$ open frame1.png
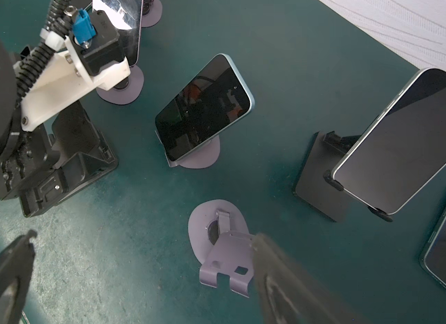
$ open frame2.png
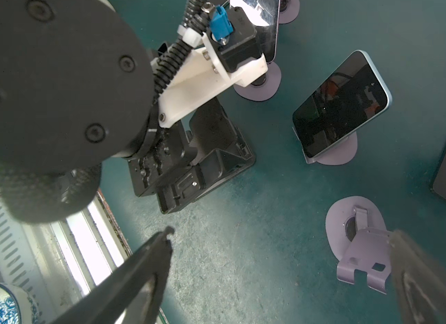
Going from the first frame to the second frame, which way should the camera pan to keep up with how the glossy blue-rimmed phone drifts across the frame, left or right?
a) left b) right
b

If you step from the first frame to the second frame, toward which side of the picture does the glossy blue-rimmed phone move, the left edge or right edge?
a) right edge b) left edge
a

